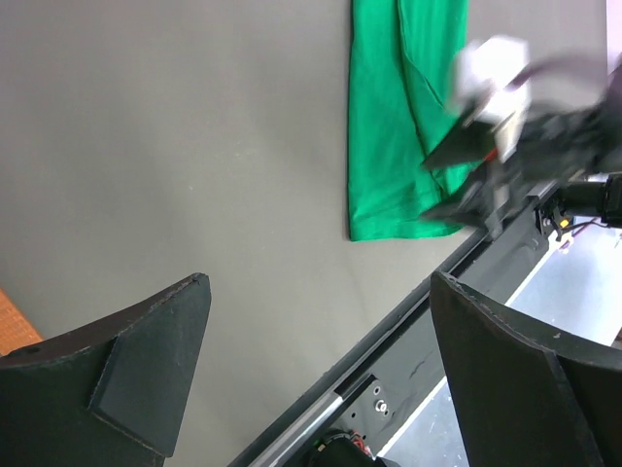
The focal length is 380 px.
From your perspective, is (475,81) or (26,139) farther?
(475,81)

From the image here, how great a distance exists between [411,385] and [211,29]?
0.455 metres

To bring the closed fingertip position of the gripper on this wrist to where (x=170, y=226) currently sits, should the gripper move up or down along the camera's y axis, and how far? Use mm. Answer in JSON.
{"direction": "up", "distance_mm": 25}

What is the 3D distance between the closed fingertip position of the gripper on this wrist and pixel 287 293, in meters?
0.216

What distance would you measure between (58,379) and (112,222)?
0.223m

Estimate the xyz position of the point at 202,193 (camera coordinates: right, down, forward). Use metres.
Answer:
(-0.089, -0.032, 0.298)

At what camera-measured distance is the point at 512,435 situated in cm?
8.5

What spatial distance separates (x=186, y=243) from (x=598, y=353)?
273 millimetres

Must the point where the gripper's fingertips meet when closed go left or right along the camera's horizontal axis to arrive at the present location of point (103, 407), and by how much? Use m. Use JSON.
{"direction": "left", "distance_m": 0.045}

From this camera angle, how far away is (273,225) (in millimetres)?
340

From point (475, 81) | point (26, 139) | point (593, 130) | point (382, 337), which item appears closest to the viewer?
point (26, 139)

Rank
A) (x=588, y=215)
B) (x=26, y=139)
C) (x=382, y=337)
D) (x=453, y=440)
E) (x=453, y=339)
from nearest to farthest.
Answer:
(x=453, y=339) < (x=26, y=139) < (x=382, y=337) < (x=453, y=440) < (x=588, y=215)

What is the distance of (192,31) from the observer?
27.6 centimetres

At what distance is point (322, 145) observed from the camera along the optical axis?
359mm

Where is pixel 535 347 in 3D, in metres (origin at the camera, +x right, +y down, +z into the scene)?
(0.045, 0.023, 0.077)

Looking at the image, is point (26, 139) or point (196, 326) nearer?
point (196, 326)

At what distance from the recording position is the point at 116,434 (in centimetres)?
8.2

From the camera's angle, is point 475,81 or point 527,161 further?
point 527,161

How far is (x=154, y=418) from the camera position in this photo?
100 millimetres

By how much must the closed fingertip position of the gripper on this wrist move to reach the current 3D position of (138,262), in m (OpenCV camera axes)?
(-0.131, 0.001, 0.127)

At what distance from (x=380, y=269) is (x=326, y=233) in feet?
0.307

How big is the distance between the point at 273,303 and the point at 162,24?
238 millimetres

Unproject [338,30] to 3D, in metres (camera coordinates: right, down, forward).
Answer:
(0.021, -0.190, 0.352)

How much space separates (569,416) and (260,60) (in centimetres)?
31.4

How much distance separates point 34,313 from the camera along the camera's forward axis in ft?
0.797

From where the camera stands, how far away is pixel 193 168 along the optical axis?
0.954 feet

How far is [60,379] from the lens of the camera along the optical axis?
0.213ft
